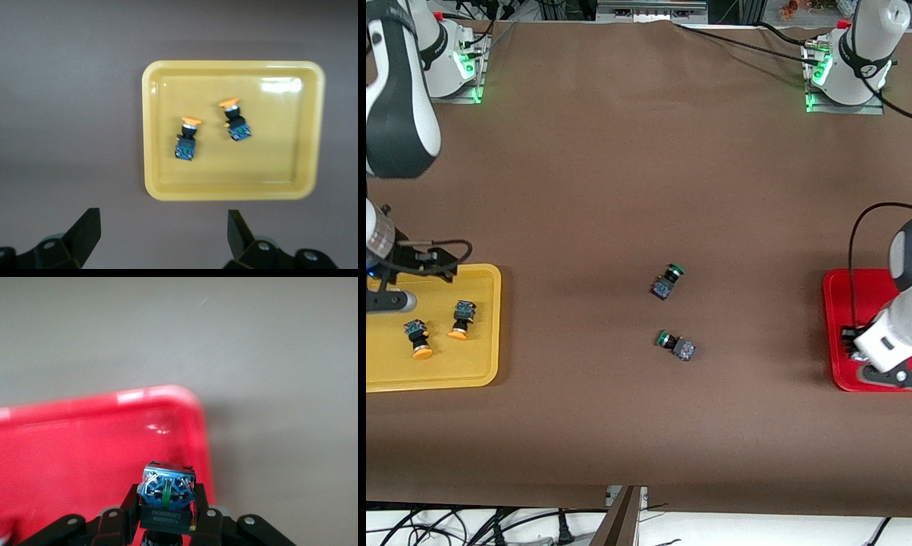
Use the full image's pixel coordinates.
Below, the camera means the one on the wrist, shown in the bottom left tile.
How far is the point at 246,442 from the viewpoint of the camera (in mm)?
253

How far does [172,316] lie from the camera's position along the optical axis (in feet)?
0.790

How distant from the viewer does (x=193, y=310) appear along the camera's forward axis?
0.240 metres

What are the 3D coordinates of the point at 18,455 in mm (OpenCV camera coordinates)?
(-194, 50, 258)

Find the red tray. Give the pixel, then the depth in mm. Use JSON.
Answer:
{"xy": [84, 456], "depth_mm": 257}

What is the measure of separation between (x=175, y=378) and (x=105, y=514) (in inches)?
6.47

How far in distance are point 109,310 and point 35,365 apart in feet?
0.348

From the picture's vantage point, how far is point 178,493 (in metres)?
0.139

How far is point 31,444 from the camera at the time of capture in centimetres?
25.6

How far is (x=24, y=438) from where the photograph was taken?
25.5 cm

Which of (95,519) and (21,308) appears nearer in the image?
(95,519)

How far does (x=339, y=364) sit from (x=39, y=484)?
380 millimetres

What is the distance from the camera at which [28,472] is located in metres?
0.260

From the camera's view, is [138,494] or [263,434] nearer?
[138,494]

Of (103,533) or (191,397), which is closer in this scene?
(103,533)

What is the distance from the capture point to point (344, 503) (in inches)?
10.19

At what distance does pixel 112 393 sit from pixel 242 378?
15.0 centimetres

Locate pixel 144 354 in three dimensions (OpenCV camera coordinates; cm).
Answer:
(-4.1, -6.7, 24.5)
